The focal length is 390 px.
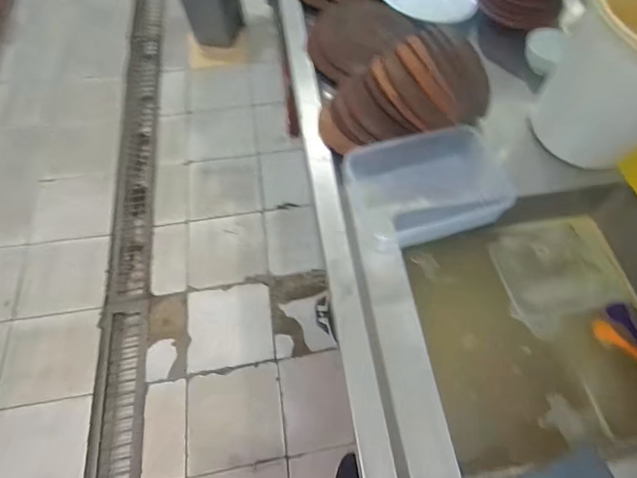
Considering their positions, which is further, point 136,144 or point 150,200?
point 136,144

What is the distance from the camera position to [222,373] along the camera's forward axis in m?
1.368

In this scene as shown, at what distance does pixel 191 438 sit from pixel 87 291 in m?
0.693

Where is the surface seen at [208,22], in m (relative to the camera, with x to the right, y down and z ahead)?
(-0.530, -1.069, 1.980)

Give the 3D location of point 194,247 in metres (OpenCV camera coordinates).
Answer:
(-0.476, 0.031, 1.569)

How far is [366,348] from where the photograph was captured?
0.543 m

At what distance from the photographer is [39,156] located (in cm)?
194.1

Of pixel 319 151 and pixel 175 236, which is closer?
pixel 319 151

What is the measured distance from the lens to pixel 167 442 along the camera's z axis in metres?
1.275

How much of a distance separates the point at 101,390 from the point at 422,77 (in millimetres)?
1418

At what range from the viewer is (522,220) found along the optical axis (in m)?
0.789

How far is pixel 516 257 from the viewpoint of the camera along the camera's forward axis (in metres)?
0.725

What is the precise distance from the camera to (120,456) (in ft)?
4.619

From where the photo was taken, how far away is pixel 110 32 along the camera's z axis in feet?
6.835

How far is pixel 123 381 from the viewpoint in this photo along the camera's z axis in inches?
58.89

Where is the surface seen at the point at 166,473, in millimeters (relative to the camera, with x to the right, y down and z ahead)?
(-454, 711, 1233)

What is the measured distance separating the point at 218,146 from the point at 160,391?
3.465ft

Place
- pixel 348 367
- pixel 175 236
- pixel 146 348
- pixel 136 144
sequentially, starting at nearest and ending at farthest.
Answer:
pixel 348 367 → pixel 146 348 → pixel 175 236 → pixel 136 144

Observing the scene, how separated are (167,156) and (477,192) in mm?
1498

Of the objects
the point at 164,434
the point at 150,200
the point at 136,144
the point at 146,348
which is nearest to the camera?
the point at 164,434

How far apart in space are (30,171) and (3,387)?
0.982 meters

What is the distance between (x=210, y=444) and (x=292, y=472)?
0.901ft

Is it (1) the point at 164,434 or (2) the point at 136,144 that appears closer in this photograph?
(1) the point at 164,434
